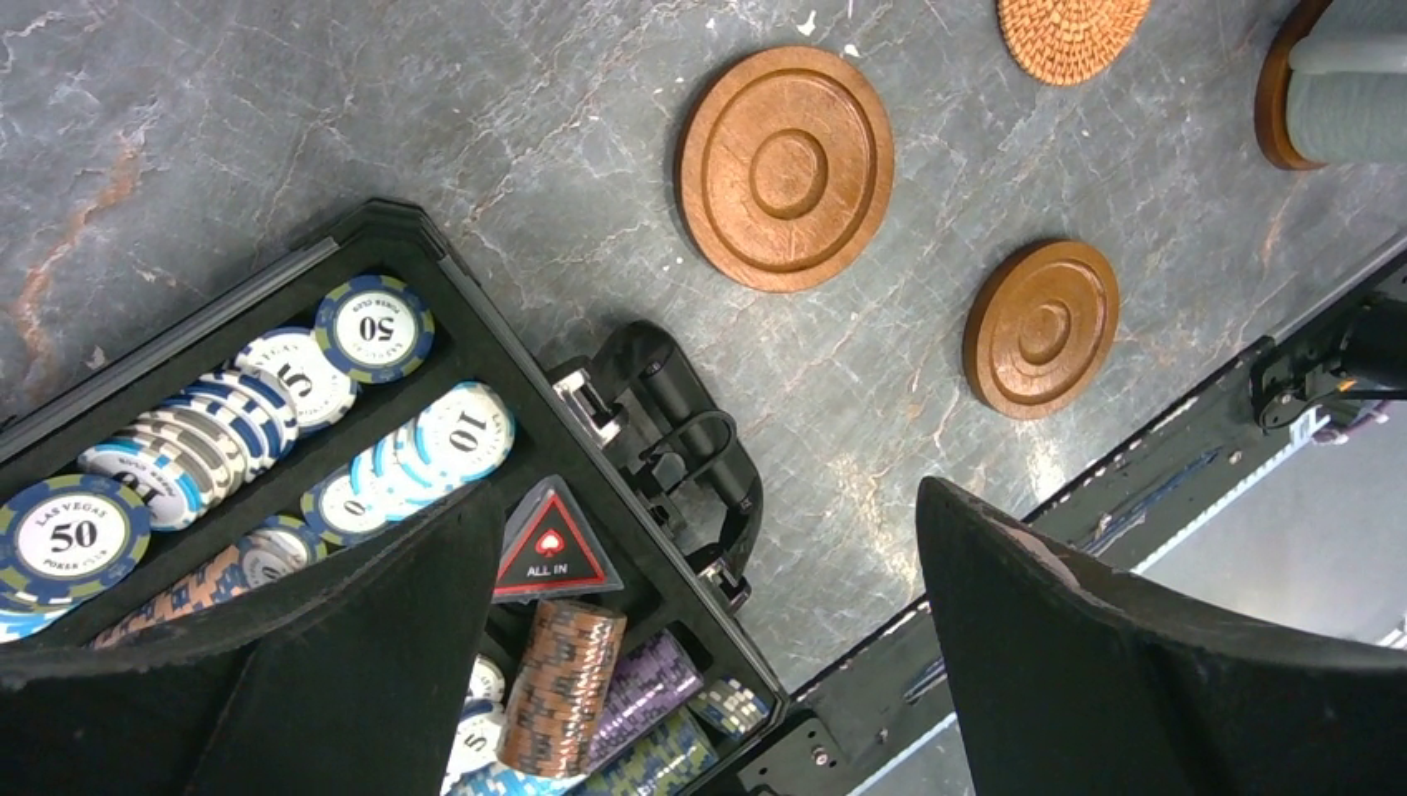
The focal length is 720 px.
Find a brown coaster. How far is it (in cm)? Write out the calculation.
Pixel: (788, 141)
Edge pixels: (786, 47), (786, 291)
Span in pixels = 291 - 47 = 244 px
Actual span: about 10.8 cm
Depth = focal length * actual span / span in pixels = 720 * 10.8 / 244 = 31.9 cm
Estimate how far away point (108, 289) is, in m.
0.258
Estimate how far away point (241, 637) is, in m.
0.071
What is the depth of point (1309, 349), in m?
0.537
